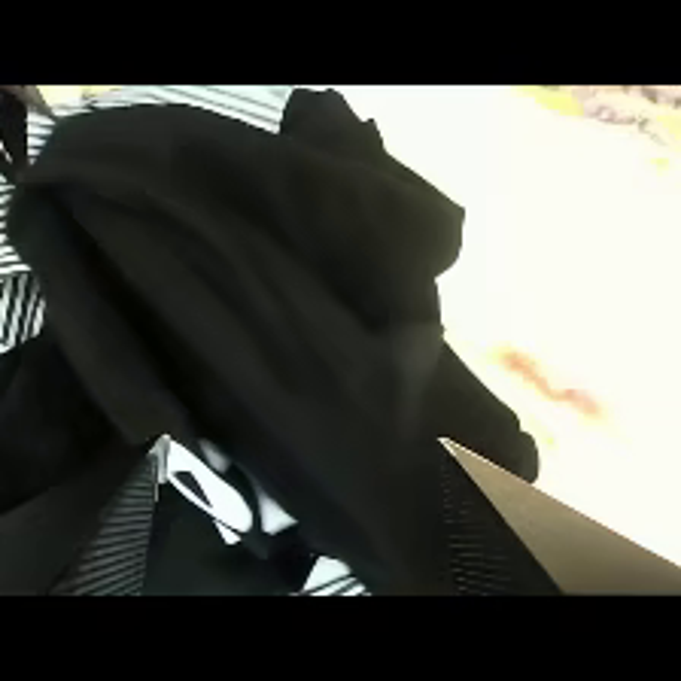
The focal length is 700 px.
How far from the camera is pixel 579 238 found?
0.496 metres

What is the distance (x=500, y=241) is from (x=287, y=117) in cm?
17.5

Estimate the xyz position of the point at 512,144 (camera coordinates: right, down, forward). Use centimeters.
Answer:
(15.8, -17.0, 50.8)

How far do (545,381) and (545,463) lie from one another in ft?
0.186

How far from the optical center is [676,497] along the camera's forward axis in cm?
46.2

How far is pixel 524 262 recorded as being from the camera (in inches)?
19.63

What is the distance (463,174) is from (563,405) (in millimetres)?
182

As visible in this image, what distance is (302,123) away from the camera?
48.1cm

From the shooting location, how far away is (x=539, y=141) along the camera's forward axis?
506 mm

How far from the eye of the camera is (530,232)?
0.500 metres

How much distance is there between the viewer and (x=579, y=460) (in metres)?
0.472

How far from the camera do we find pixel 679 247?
19.11 inches

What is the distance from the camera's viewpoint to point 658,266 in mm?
484

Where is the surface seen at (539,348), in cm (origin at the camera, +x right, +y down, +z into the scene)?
(17.1, -2.1, 48.8)

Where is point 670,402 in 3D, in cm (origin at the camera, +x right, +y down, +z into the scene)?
(25.2, 1.7, 47.0)

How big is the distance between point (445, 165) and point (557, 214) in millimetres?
88

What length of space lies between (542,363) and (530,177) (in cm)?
13.6

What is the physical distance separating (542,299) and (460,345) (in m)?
0.067
